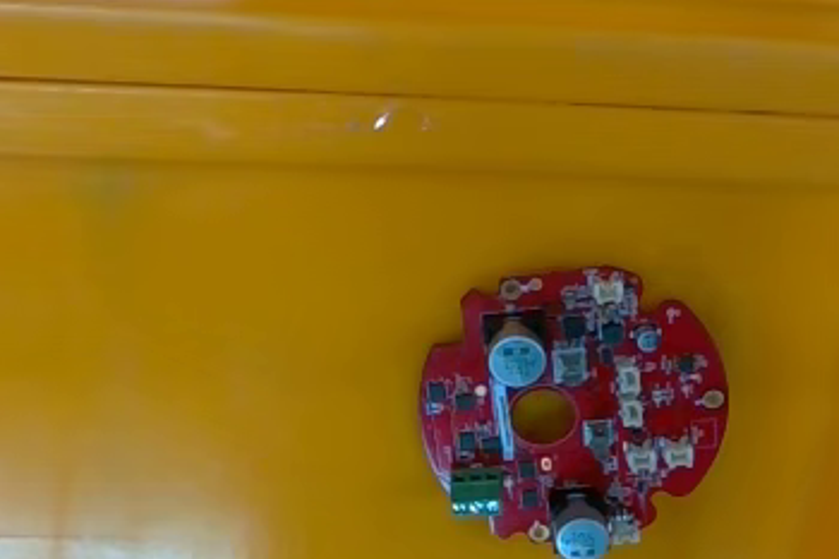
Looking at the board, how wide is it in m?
0.090 meters
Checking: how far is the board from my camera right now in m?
0.287 meters
